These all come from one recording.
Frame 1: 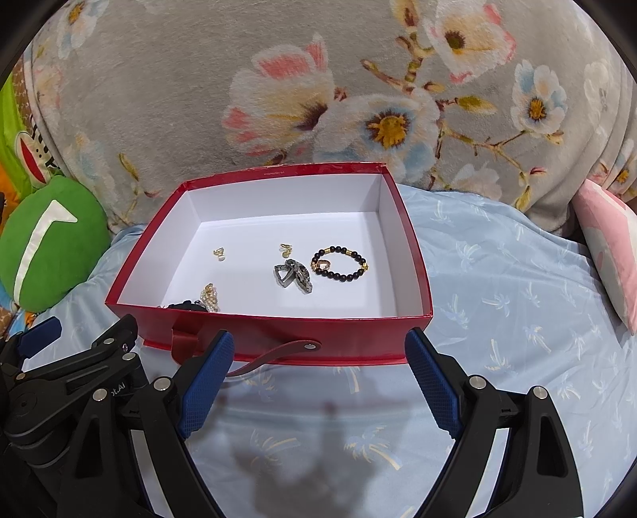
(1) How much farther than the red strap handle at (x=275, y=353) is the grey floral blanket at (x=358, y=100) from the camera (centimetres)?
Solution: 10.1
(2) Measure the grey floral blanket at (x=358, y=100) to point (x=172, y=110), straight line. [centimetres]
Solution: 29.1
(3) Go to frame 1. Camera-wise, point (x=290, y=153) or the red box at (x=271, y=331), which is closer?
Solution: red box at (x=271, y=331)
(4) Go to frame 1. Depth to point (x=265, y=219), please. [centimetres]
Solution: 39.4
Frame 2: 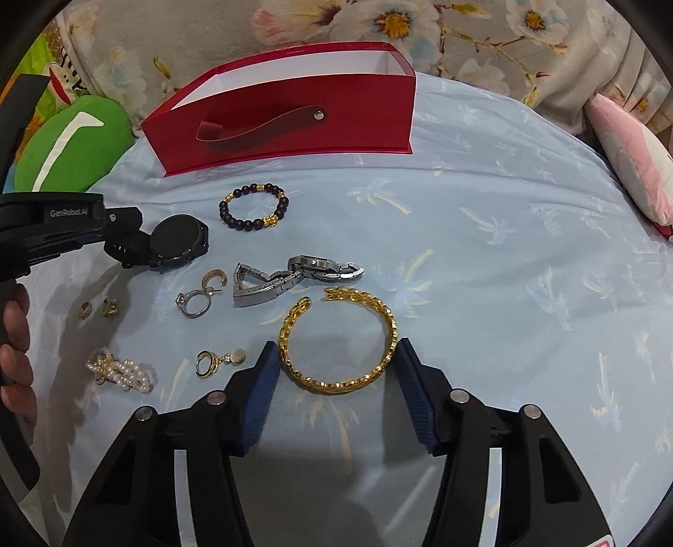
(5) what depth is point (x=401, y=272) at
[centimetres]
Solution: 15.4
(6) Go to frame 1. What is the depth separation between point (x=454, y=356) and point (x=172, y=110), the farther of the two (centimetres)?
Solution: 5.0
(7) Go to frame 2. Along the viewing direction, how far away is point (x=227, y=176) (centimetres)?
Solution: 24.5
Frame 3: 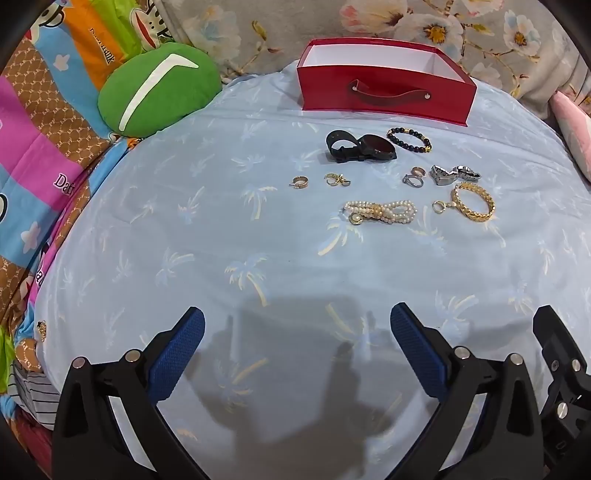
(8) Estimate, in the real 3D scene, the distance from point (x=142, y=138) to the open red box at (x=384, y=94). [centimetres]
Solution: 57.4
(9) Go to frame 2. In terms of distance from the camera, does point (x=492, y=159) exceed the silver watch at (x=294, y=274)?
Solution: Yep.
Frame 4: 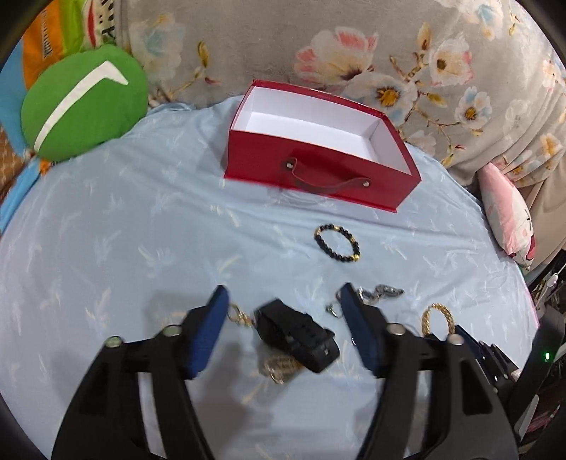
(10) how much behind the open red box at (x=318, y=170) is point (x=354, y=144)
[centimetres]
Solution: 15.7
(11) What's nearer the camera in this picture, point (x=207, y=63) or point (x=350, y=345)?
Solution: point (x=350, y=345)
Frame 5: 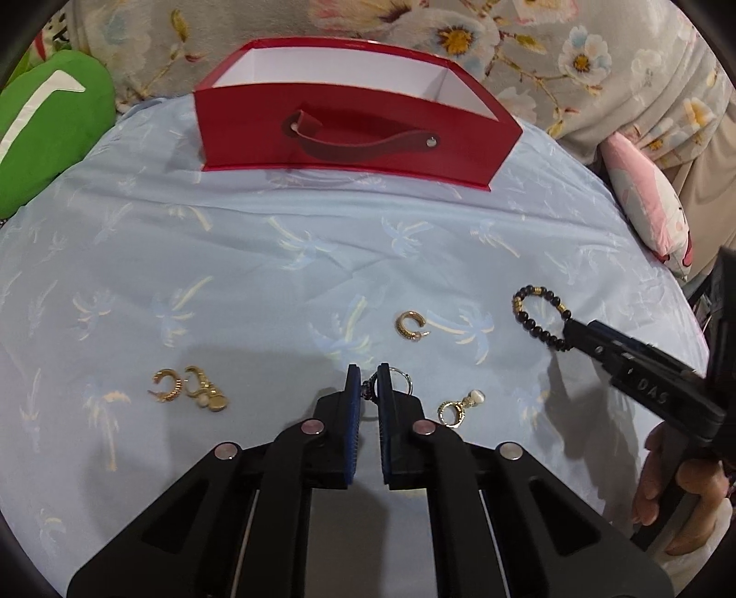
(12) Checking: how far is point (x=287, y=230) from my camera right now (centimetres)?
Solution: 19.2
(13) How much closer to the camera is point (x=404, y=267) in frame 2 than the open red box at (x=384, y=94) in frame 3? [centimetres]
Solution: 15.1
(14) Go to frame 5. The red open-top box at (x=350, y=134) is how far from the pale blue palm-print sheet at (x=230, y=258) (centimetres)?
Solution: 15.6
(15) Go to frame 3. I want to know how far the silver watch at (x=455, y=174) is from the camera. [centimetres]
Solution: 21.9
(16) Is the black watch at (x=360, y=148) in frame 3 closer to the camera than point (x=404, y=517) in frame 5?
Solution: Nope.
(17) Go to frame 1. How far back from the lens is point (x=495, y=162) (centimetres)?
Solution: 35.1
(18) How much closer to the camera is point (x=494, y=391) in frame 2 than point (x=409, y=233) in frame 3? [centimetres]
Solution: 8.6
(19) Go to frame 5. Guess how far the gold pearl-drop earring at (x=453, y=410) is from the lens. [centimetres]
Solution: 14.3
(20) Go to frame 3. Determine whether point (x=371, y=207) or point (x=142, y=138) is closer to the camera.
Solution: point (x=371, y=207)
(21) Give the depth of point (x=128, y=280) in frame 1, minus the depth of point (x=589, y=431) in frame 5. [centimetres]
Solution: 8.9
